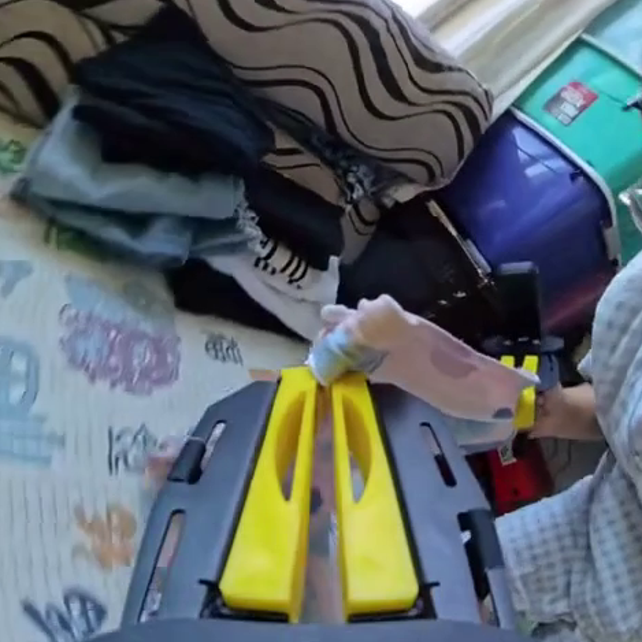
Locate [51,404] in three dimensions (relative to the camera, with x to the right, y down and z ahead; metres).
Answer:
(-0.248, 0.070, 0.296)

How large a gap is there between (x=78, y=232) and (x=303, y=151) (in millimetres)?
473

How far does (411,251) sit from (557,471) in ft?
3.40

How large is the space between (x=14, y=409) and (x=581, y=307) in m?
1.21

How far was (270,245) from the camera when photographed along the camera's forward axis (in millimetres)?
583

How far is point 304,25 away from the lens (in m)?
0.56

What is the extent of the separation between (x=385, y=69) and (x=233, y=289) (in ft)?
1.69

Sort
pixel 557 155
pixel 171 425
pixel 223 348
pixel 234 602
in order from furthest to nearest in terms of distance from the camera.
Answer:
1. pixel 557 155
2. pixel 223 348
3. pixel 171 425
4. pixel 234 602

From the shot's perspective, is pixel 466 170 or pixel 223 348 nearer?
pixel 223 348

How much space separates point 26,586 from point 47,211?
0.41 m

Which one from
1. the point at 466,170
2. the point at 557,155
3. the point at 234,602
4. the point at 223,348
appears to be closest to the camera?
the point at 234,602

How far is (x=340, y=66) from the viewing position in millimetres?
629

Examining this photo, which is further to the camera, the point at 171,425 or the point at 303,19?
the point at 303,19

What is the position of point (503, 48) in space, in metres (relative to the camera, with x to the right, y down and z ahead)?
(0.446, -0.692, 0.770)

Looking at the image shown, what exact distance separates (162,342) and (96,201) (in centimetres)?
19.2

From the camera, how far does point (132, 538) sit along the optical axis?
0.908 feet

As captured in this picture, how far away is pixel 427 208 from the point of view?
0.84 m

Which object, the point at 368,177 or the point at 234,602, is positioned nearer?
the point at 234,602

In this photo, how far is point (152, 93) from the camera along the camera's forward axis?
0.43 metres

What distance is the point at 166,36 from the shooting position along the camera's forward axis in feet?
1.57

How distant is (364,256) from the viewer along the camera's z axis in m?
0.95

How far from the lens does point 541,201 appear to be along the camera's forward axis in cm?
71.6

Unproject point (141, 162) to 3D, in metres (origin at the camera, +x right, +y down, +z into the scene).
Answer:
(-0.227, -0.206, 0.442)
